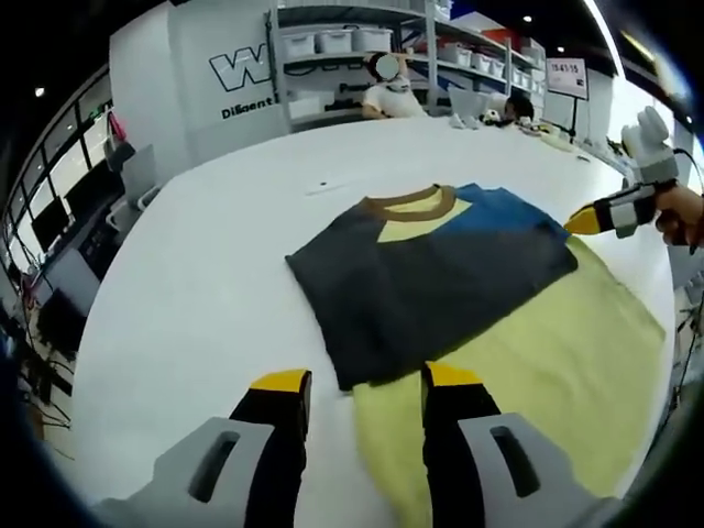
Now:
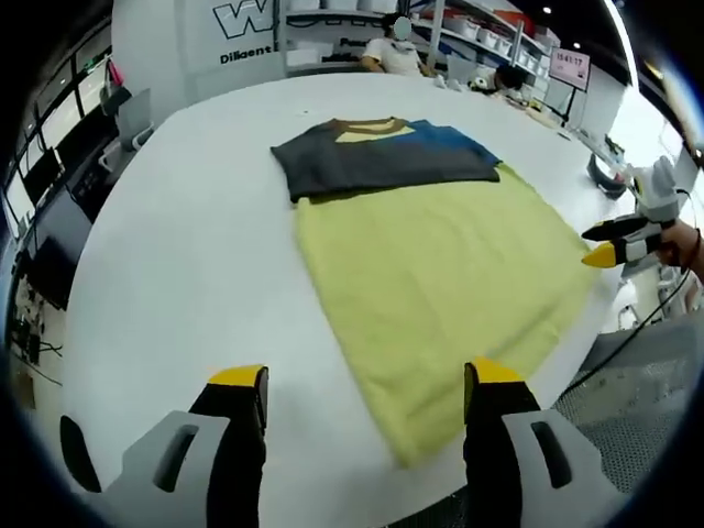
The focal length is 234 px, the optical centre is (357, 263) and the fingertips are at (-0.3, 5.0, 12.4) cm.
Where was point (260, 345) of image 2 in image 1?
out of view
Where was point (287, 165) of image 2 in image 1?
[314, 295]
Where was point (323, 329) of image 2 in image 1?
out of view
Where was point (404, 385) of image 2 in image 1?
out of view
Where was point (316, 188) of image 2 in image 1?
[377, 363]
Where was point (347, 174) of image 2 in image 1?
[418, 321]
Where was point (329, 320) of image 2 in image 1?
out of view
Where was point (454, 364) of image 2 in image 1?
out of view
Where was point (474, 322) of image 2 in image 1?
out of view
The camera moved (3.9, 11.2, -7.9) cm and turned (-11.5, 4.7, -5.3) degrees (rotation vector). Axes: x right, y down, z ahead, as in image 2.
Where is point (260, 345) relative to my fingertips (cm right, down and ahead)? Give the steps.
In image 1: out of view, so can't triangulate
Estimated depth ≈ 14.7 cm
Right of the camera ≈ -6.8 cm
Down from the camera ≈ 5.8 cm
Offset = (right, down, depth) − fingertips = (-6.8, 5.8, 14.7) − (-0.3, 5.0, 12.4) = (-6.5, 0.8, 2.3) cm
If I closed now, would that point be between the fingertips? no
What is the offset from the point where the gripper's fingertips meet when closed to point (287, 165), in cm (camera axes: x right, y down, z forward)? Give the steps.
In image 1: (314, 295)
Lens distortion: too large to triangulate
Estimated depth ≈ 26.1 cm
Right of the camera ≈ -8.6 cm
Down from the camera ≈ -12.1 cm
Offset = (right, down, depth) − fingertips = (-8.6, -12.1, 26.1) − (-0.3, 5.0, 12.4) = (-8.3, -17.1, 13.7) cm
If I closed now, would that point be between the fingertips? no
